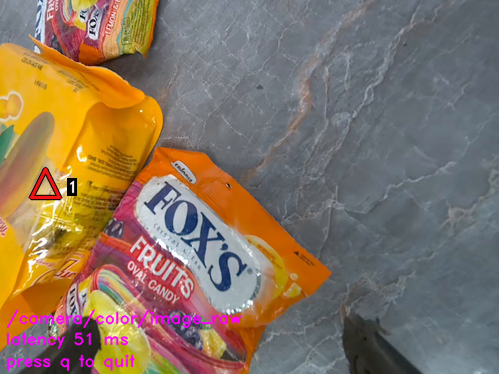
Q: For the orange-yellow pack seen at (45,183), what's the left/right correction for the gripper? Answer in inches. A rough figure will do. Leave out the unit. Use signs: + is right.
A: -4
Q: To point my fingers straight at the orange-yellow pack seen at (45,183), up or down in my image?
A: up
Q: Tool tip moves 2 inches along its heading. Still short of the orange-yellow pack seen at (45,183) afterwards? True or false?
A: True.
